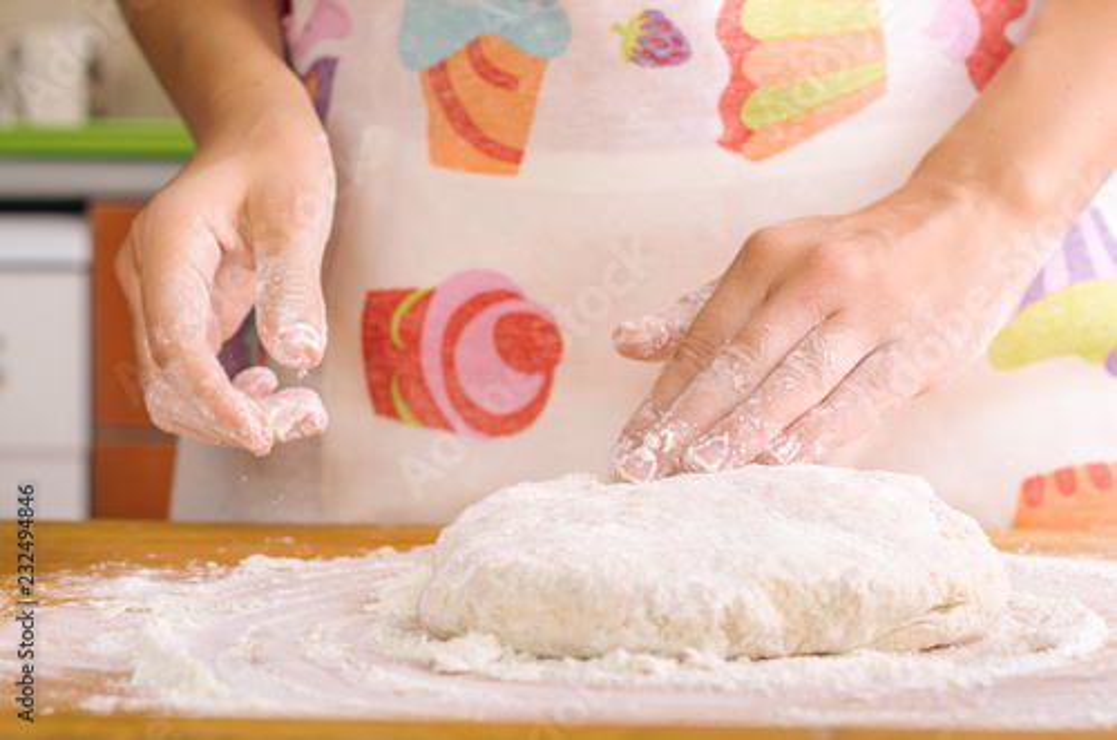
The estimated length of the dough located at x=715, y=564 is 23.0 cm.
Seen from the camera, the dough located at x=715, y=564 lies at a depth of 83.9 cm.
